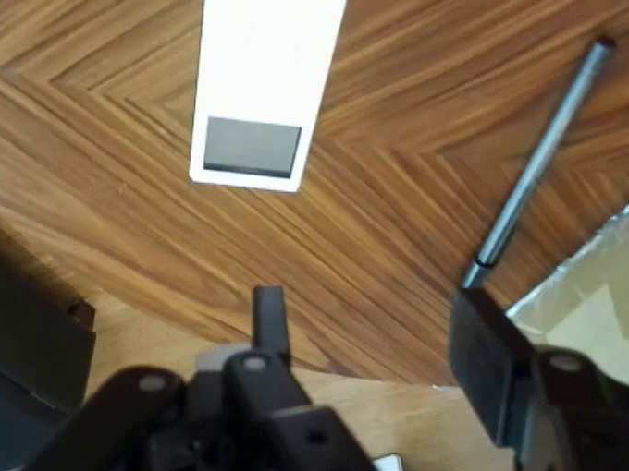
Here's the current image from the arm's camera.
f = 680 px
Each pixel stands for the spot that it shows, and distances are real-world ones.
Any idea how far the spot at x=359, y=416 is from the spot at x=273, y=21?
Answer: 2.066 metres
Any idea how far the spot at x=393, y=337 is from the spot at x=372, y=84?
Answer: 0.158 metres
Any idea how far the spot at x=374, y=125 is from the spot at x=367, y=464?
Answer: 0.192 metres
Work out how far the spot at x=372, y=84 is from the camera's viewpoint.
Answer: 0.255 metres
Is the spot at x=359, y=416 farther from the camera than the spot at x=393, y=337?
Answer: Yes
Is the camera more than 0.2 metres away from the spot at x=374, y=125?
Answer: Yes
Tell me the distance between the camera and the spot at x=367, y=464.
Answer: 0.091 metres
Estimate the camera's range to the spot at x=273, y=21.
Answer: 0.235 metres
